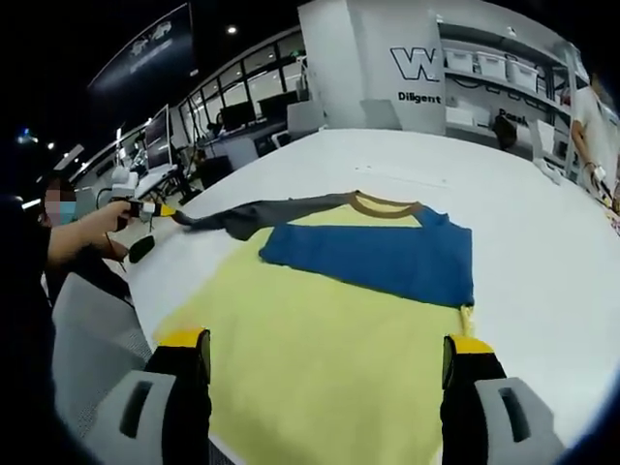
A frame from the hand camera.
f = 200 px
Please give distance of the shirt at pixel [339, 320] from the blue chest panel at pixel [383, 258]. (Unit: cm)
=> 10.3 centimeters or so.
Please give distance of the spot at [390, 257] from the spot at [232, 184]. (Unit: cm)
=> 55.8 centimeters or so.
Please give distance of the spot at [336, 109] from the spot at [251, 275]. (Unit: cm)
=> 257.6 centimeters or so.
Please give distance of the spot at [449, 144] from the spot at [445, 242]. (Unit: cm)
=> 66.4 centimeters or so.
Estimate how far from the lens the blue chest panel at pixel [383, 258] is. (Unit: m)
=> 0.261 meters from the camera.
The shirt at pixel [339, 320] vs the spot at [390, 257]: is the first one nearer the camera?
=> Yep.
